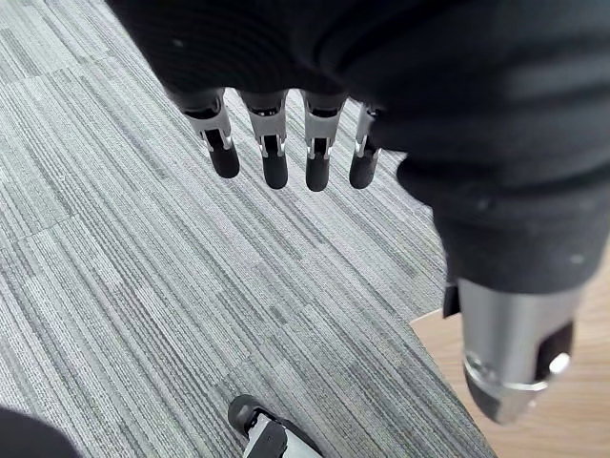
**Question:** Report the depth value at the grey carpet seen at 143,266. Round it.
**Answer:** The camera is 0.59 metres from the grey carpet seen at 143,266.

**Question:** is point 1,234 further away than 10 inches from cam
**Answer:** Yep.

